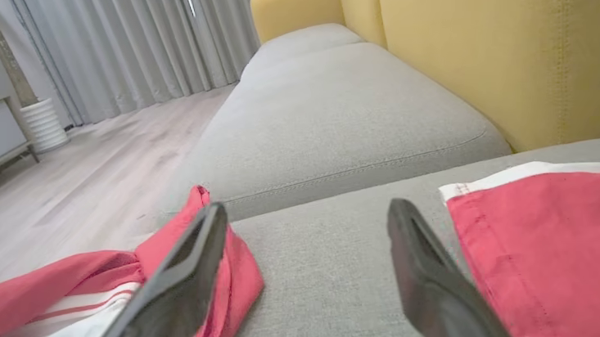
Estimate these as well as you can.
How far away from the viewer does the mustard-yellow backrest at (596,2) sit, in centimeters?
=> 44.1 centimeters
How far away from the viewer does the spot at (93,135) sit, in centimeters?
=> 320.8 centimeters
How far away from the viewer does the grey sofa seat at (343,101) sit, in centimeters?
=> 75.6 centimeters
